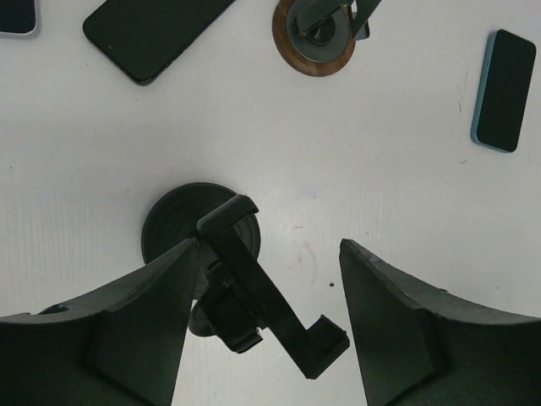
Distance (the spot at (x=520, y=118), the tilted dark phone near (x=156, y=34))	44.8 cm.
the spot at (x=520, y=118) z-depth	42.6 cm.
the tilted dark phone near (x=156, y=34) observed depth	29.9 cm.
